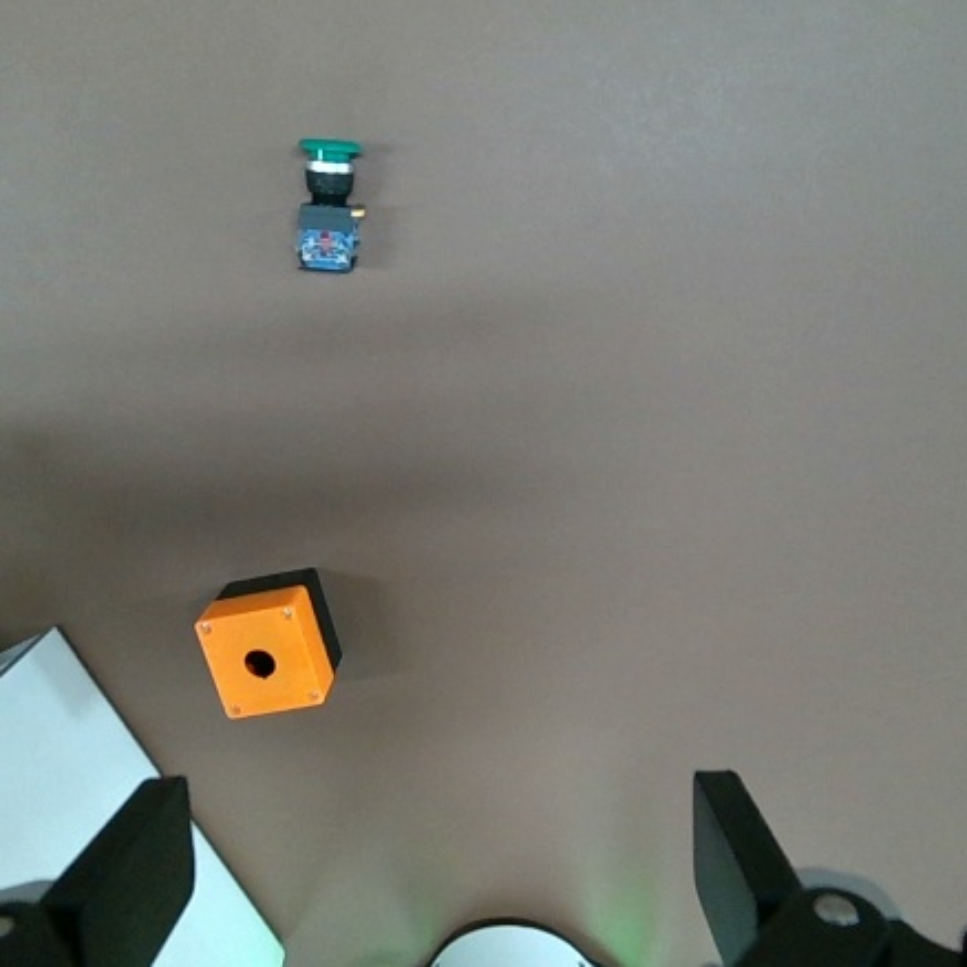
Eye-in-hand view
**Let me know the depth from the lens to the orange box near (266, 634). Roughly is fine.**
About 58 centimeters from the camera.

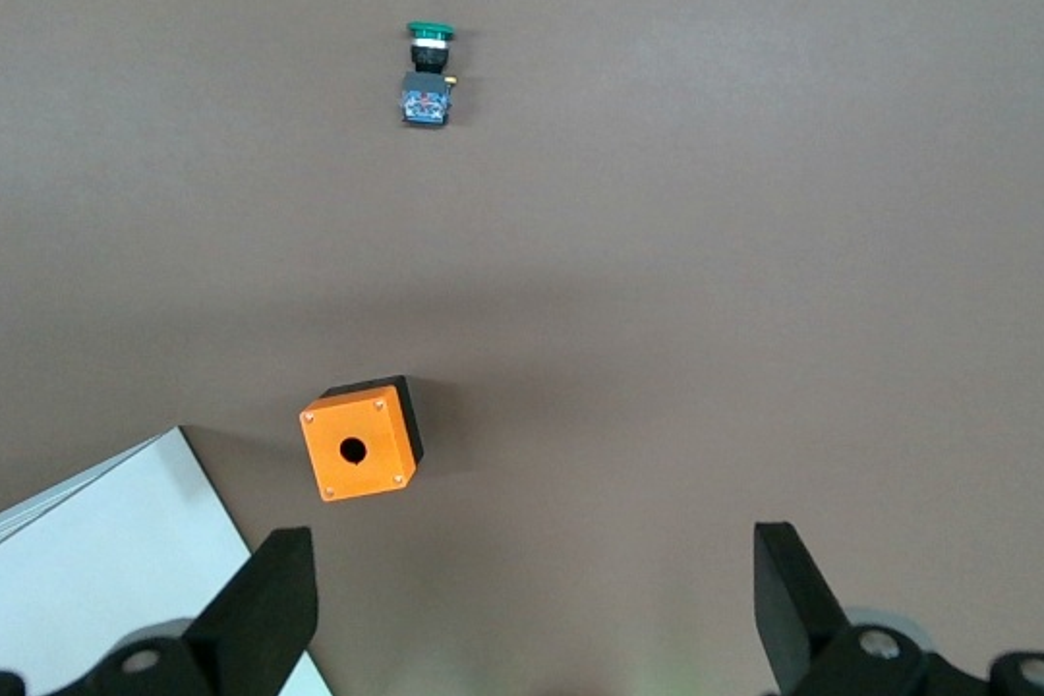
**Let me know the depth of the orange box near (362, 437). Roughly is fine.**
About 60 centimeters from the camera.

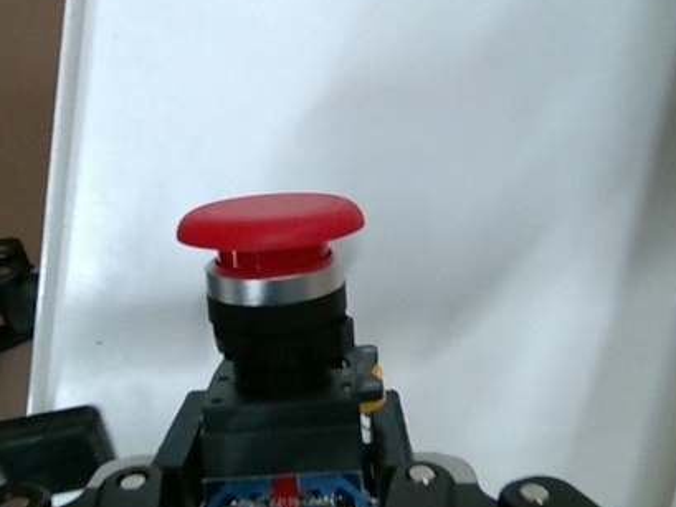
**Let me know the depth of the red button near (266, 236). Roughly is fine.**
About 13 centimeters from the camera.

